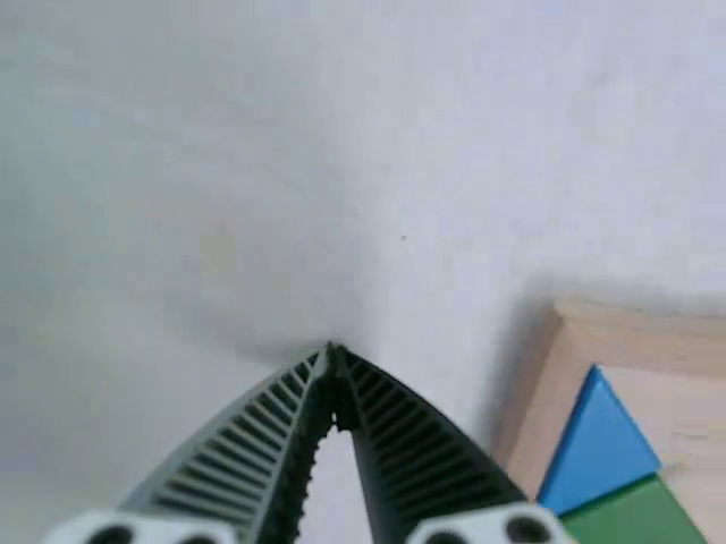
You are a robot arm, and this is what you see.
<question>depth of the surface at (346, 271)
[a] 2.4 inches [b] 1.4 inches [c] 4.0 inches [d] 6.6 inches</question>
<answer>c</answer>
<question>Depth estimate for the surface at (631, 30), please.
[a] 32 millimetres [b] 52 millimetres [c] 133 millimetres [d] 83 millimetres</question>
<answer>d</answer>
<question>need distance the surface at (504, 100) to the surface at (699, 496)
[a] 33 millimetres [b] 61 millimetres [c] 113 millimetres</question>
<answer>c</answer>
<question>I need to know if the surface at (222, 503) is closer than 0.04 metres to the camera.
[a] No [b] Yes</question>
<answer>a</answer>
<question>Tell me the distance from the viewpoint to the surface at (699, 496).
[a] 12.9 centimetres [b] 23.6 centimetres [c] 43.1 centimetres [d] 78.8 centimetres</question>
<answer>a</answer>
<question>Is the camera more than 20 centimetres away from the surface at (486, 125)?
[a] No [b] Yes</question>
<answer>a</answer>
